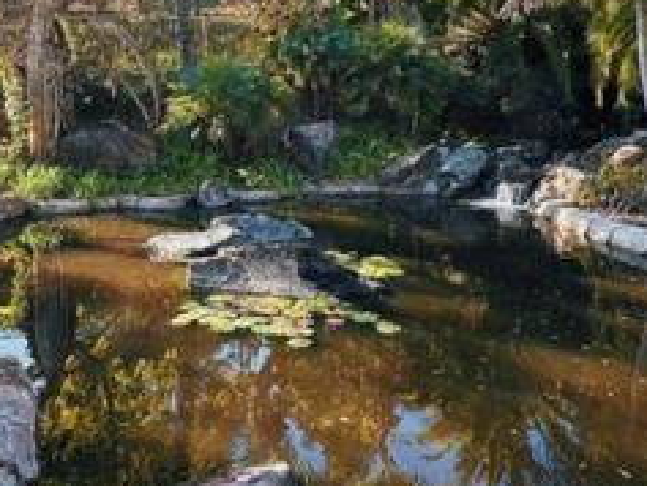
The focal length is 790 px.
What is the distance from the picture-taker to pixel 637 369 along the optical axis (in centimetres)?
549

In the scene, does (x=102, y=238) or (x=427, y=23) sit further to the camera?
(x=427, y=23)

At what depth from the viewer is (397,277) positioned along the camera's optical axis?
308 inches

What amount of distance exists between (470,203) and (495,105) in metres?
3.74

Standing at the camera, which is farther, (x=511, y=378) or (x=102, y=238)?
(x=102, y=238)

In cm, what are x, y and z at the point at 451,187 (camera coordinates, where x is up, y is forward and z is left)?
(93, 1248, -202)

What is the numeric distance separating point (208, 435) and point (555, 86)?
1189cm

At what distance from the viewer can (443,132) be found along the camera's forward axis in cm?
1501

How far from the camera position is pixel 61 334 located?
20.5 feet

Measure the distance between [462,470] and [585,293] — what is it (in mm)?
3543

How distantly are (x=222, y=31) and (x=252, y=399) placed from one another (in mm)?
11700

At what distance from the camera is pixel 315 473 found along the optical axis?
165 inches

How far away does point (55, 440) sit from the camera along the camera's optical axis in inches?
175

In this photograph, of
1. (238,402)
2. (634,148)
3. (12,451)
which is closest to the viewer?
(12,451)

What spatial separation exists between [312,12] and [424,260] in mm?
6895

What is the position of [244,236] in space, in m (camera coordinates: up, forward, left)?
(0.11, 8.57, 0.86)

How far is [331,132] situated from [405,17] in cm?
363

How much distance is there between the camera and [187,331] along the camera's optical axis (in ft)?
20.4

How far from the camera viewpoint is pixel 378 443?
4.52 metres

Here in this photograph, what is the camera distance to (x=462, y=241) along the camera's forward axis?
9461 mm

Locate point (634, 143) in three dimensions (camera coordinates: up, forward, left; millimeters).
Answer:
(1525, 11742, -4638)

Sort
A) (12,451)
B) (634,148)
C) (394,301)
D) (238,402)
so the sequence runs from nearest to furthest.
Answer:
(12,451) → (238,402) → (394,301) → (634,148)

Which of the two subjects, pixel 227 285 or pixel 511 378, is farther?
pixel 227 285
